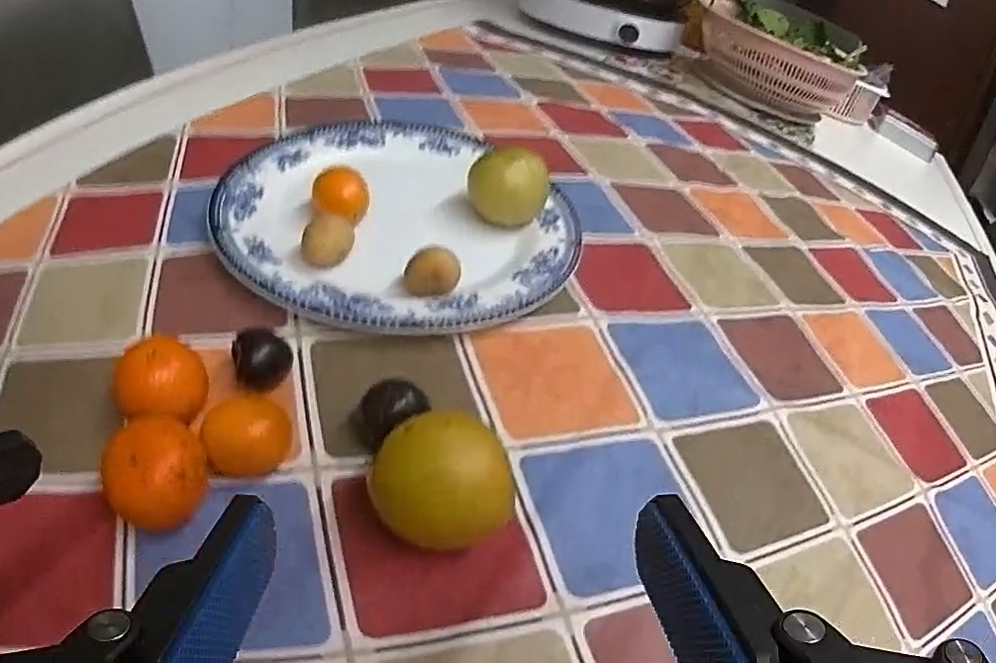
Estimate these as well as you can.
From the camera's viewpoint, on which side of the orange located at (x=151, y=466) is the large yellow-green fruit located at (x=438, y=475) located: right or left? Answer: right
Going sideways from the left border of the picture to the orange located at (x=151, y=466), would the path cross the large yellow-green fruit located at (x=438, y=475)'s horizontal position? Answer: no
